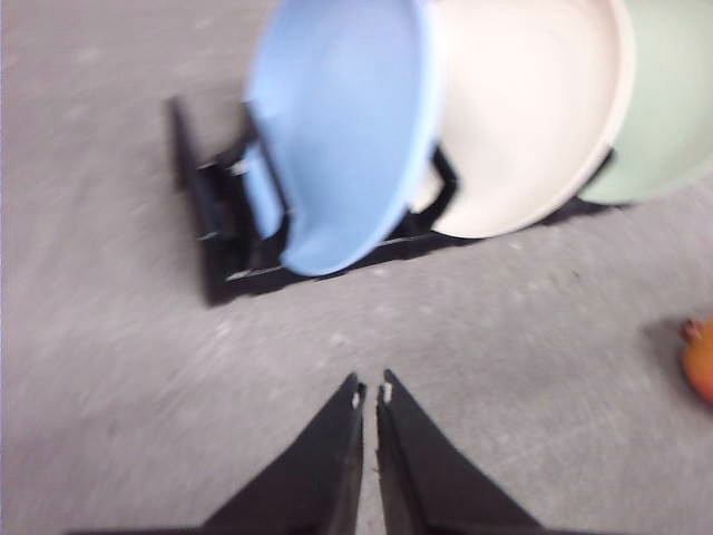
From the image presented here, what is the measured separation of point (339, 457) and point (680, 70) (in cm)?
46.5

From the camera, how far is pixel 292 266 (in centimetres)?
34.6

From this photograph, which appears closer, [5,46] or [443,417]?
[443,417]

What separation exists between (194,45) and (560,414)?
47.1 centimetres

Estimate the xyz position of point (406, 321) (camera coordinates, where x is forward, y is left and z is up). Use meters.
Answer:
(0.378, -0.026, -0.041)

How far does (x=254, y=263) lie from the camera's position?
0.35 m

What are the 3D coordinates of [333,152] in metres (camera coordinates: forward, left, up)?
(0.352, 0.026, 0.080)

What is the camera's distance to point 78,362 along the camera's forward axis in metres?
0.31

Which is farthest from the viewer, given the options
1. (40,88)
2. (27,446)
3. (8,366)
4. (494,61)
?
(40,88)

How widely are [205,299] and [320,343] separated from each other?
8.6 centimetres

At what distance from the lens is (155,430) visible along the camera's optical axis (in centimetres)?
30.1

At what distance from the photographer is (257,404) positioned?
1.057 ft

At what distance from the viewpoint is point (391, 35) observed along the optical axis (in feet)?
0.97

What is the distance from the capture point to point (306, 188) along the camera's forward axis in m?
0.37

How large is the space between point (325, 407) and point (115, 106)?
1.399 feet

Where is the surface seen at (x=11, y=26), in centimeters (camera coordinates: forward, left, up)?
(46.6, 33.4, 22.3)

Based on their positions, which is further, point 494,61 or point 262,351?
point 494,61

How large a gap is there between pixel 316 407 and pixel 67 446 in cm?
14.3

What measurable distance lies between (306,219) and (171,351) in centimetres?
12.8

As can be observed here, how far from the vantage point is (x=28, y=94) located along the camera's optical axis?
42.5 cm

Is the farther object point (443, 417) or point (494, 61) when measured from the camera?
point (494, 61)

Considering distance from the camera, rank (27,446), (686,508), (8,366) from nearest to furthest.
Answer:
1. (27,446)
2. (8,366)
3. (686,508)

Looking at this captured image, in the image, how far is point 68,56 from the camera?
0.46m
